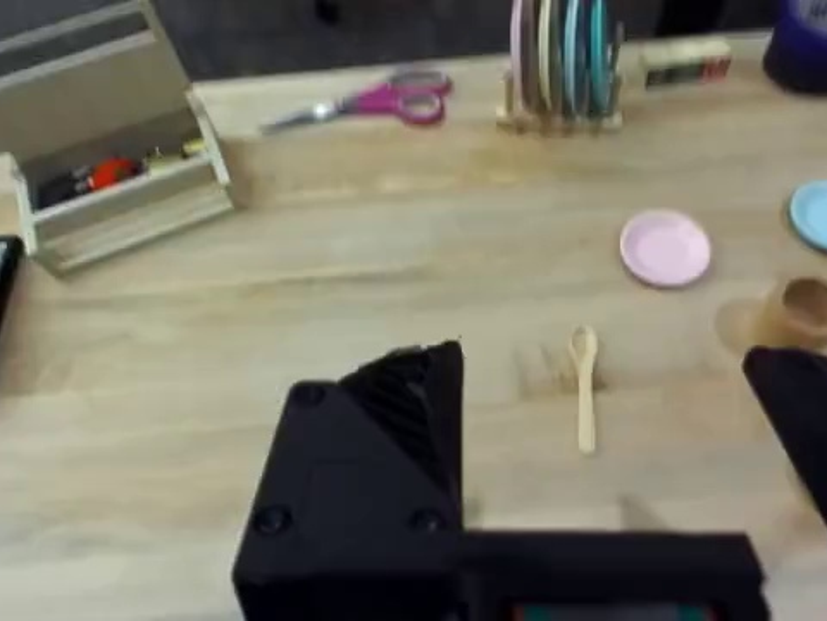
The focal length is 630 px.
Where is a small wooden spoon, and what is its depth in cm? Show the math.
Location: (584, 342)
Opposite edges: (583, 326), (583, 452)
Apparent size = 452 - 326 = 126 px
Actual size ≈ 10.8 cm
Distance = focal length × actual size / apparent size = 630 × 10.8 / 126 = 54.0 cm
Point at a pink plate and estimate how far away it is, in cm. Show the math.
Location: (665, 242)
Opposite edges: (621, 248), (710, 248)
Apparent size = 710 - 621 = 89 px
Actual size ≈ 7.9 cm
Distance = focal length × actual size / apparent size = 630 × 7.9 / 89 = 55.9 cm
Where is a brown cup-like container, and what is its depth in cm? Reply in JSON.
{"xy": [803, 319], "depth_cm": 50.8}
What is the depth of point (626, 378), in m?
0.515
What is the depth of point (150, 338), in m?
0.550
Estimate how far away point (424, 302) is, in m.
0.556
